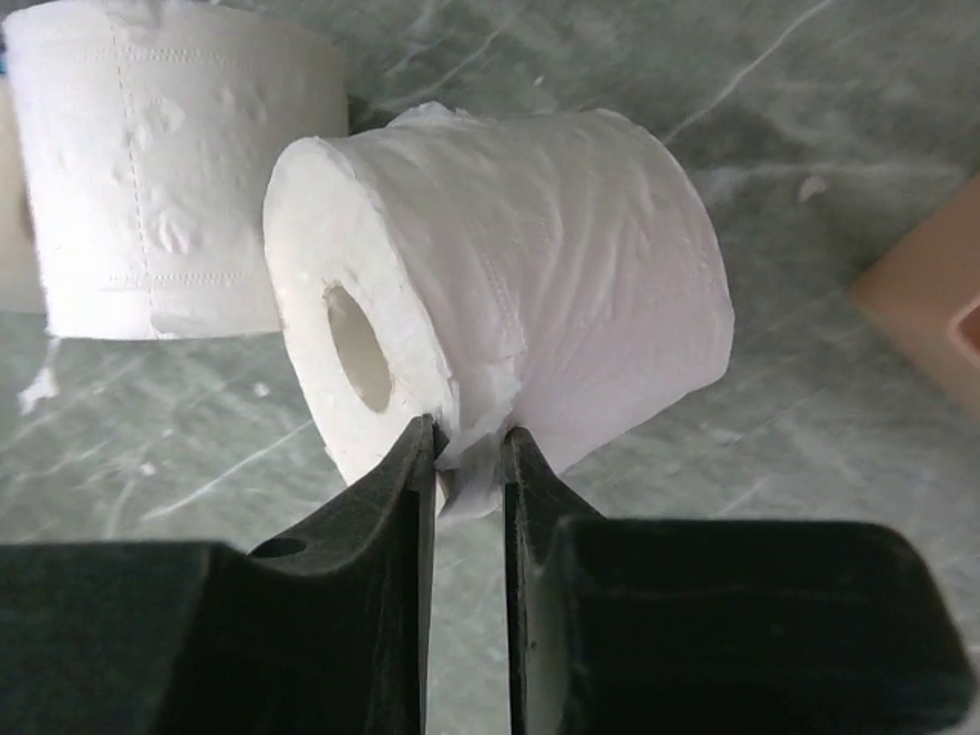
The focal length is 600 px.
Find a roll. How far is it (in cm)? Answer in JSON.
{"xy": [492, 276], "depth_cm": 13.3}
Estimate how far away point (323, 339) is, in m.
0.183
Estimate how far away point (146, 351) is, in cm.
32.2
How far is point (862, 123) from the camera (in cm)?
22.0
